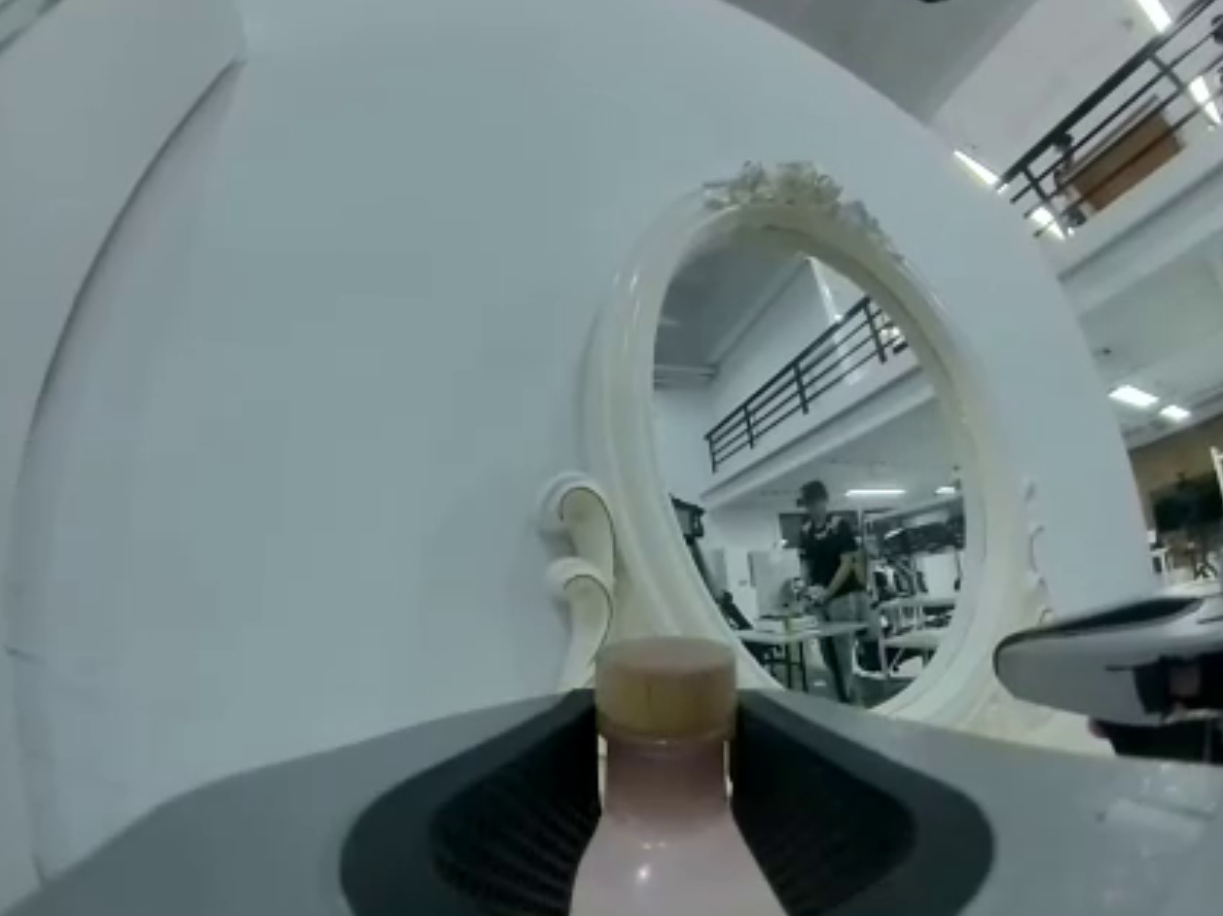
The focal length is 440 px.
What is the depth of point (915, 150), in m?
0.84
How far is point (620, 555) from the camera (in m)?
0.31
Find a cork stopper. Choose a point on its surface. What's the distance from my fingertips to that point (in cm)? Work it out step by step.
Where the fingertips would meet: at (692, 683), depth ≈ 11.0 cm
Cork stopper: at (658, 687), depth ≈ 9.0 cm
Forward = object depth - fingertip depth = 9.0 - 11.0 = -2.0 cm
Right of the fingertips ≈ -0.9 cm
Down from the fingertips ≈ -0.9 cm
Distance = √(forward² + right² + down²) = √((-2.0)² + (-0.9)² + (-0.9)²) = 2.4 cm
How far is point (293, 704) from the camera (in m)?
0.25
